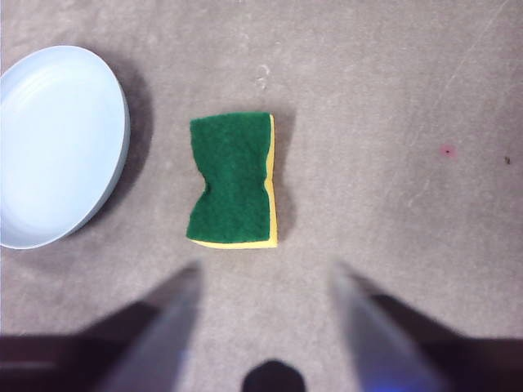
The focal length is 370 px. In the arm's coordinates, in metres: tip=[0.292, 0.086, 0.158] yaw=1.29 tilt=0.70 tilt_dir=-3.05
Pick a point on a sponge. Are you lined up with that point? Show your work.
Sponge: pixel (233, 180)
Where the gripper would land, going straight down: (325, 283)
Error right in the image ≈ -0.060 m
Error up in the image ≈ 0.072 m
Image right, in the arm's axes = (cos(yaw), sin(yaw)) = (cos(1.29), sin(1.29)) = (0.277, 0.961)
Image up, in the arm's axes = (-sin(yaw), cos(yaw)) = (-0.961, 0.277)
Move = error right · image right + error up · image up = -0.060 · (0.277, 0.961) + 0.072 · (-0.961, 0.277) = (-0.086, -0.038) m
New position = tip + move = (0.292, 0.086) + (-0.086, -0.038) = (0.206, 0.048) m
Distance to move = √((-0.086)² + (-0.038)²) = 0.094 m
Lined up (within 0.02 m)? 0.094 ≥ 0.02, so no
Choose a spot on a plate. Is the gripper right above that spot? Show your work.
Plate: pixel (57, 143)
Where the gripper would land, going straight down: (325, 283)
Error right in the image ≈ -0.264 m
Error up in the image ≈ 0.138 m
Image right, in the arm's axes = (cos(yaw), sin(yaw)) = (cos(1.29), sin(1.29)) = (0.277, 0.961)
Image up, in the arm's axes = (-sin(yaw), cos(yaw)) = (-0.961, 0.277)
Move = error right · image right + error up · image up = -0.264 · (0.277, 0.961) + 0.138 · (-0.961, 0.277) = (-0.206, -0.215) m
New position = tip + move = (0.292, 0.086) + (-0.206, -0.215) = (0.086, -0.129) m
Distance to move = √((-0.206)² + (-0.215)²) = 0.298 m
Lined up (within 0.02 m)? 0.298 ≥ 0.02, so no
